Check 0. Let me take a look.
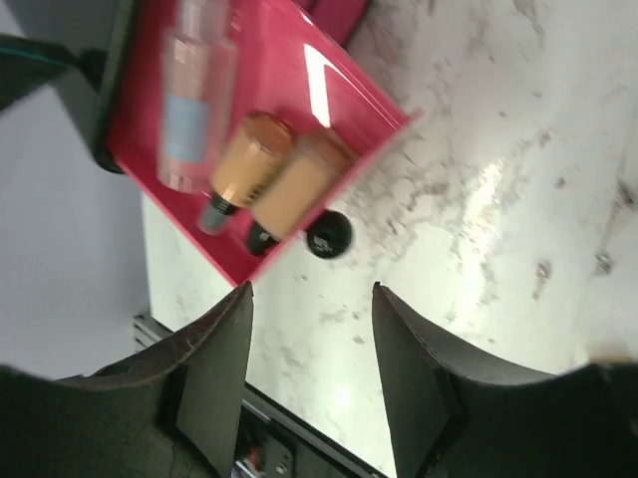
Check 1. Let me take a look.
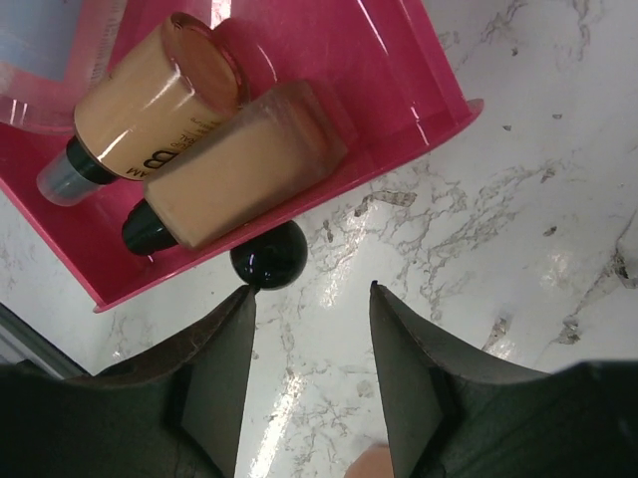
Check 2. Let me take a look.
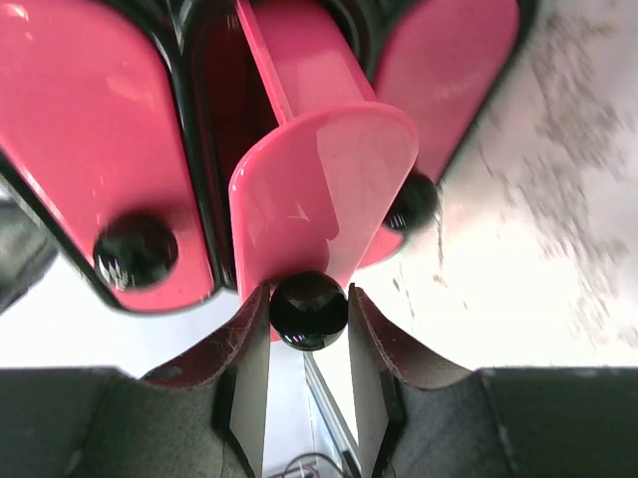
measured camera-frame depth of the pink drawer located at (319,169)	97 millimeters
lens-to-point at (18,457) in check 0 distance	37 millimeters
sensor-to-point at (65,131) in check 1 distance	146 millimeters
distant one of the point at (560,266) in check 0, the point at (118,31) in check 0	the point at (560,266) in check 0
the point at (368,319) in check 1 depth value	261 millimeters
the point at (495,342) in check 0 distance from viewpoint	297 millimeters
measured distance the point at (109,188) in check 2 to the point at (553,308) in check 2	173 millimeters
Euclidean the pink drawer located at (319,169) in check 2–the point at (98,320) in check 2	608 millimeters
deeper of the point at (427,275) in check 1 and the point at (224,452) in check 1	the point at (427,275) in check 1
